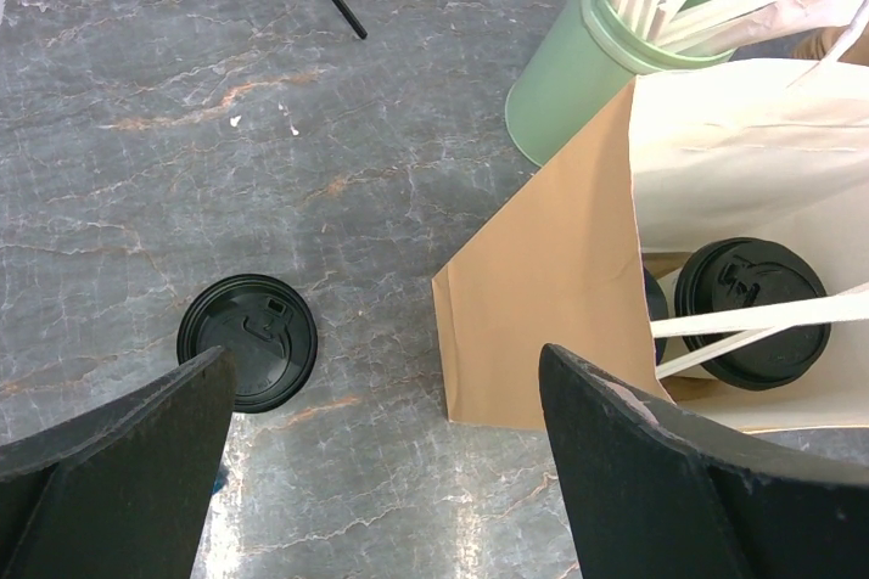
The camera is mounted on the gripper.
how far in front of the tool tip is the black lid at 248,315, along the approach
approx. 13.9 centimetres
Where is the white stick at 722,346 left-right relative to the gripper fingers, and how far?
15.9 centimetres to the right
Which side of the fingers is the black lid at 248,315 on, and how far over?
9.6 centimetres to the left
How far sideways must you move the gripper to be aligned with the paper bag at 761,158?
16.8 centimetres to the right
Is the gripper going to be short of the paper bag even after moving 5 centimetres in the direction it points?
yes
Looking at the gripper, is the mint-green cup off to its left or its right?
right
